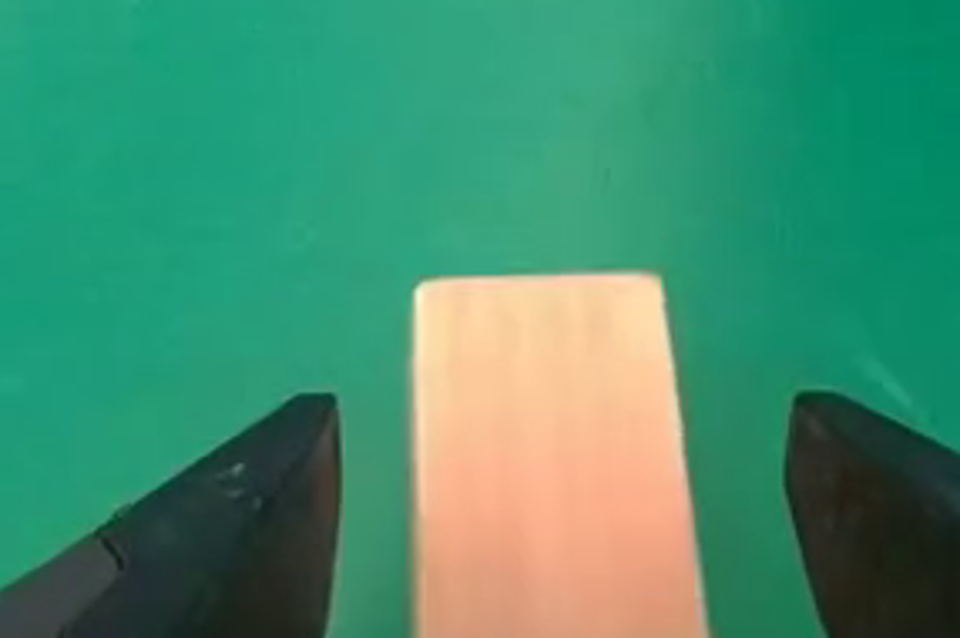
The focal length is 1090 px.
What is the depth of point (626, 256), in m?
0.156
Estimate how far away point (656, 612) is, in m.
0.096
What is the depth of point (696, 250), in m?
0.156
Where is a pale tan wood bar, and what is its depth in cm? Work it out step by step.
Location: (548, 562)
Edge pixels: (415, 572), (701, 566)
Apparent span = sqrt((701 - 415)**2 + (572 - 566)**2) = 286 px
Actual span ~ 2.6 cm
Distance = focal length * actual span / apparent span = 1090 * 2.6 / 286 = 9.9 cm
